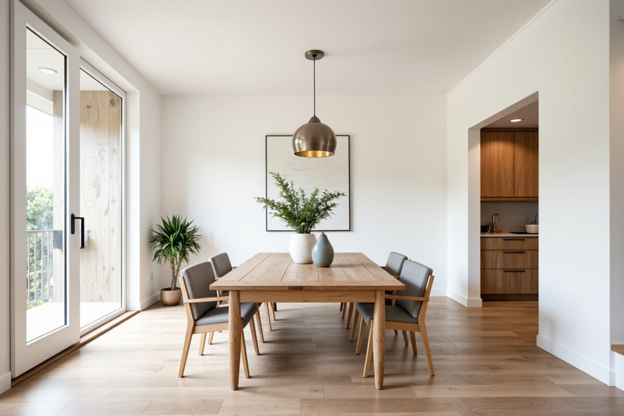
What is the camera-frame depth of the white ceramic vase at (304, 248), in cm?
315.8
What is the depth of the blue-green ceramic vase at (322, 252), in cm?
294.1
